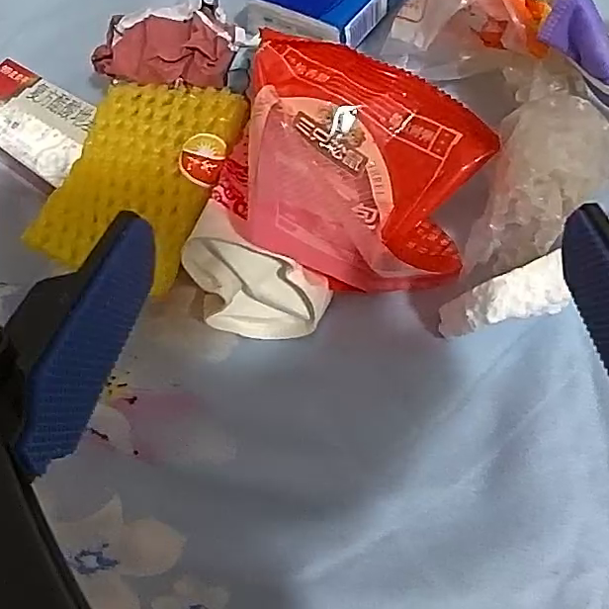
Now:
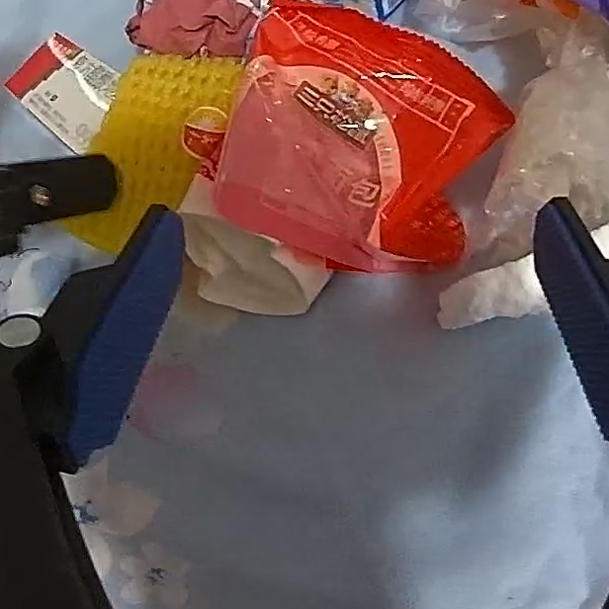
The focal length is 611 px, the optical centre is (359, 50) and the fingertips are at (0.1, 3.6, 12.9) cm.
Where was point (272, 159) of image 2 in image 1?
[278, 184]
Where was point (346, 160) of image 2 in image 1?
[343, 186]
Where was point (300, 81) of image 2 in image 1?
[296, 111]
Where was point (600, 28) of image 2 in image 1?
[565, 67]
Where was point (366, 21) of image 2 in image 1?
[355, 56]
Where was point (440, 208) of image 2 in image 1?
[431, 229]
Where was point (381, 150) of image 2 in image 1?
[373, 177]
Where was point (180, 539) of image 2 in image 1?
[209, 567]
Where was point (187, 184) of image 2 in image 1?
[195, 208]
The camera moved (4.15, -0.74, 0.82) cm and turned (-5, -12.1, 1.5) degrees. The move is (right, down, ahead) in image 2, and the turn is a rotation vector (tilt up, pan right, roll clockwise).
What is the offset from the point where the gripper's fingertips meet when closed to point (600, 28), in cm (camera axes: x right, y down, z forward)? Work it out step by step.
In image 1: (565, 67)
Lens distortion: noticeable, but triangulation still works here
Corrected for the turn = (565, 67) rotated by (5, 12.1, -1.5) degrees = (723, 5)
Parallax in x = 723 - 600 = 123 px
Pixels from centre = 723 - 359 = 364 px
Depth = (focal length * move right - pixels from centre * move ahead) / parallax = (611 * 4.15 - 364 * 0.82) / 123 = (2535.65 - 298.48) / 123 = 2237.17 / 123 = 18.2 cm
Right of the camera ≈ 7.6 cm
Down from the camera ≈ -0.7 cm
From the fingertips = (right, down, depth) - fingertips = (7.6, -0.7, 18.2) - (0.1, 3.6, 12.9) = (7.5, -4.3, 5.3) cm
Between the fingers? no
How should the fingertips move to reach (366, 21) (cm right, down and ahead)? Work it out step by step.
In image 1: (355, 56)
Lens distortion: small
Corrected for the turn = (355, 56) rotated by (5, 12.1, -1.5) degrees = (486, 0)
Parallax in x = 486 - 366 = 120 px
Pixels from centre = 486 - 359 = 127 px
Depth = (focal length * move right - pixels from centre * move ahead) / parallax = (611 * 4.15 - 127 * 0.82) / 120 = (2535.65 - 104.14) / 120 = 2431.51 / 120 = 20.3 cm
Right of the camera = (x - centre x) * depth / focal length = (366 - 359) * 20.3 / 611 = 0.2 cm
Down from the camera = (y - centre y) * depth / focal length = (21 - 50) * 20.3 / 611 = -1.0 cm
From the fingertips = (right, down, depth) - fingertips = (0.2, -1.0, 20.3) - (0.1, 3.6, 12.9) = (0.1, -4.6, 7.4) cm
Between the fingers? no
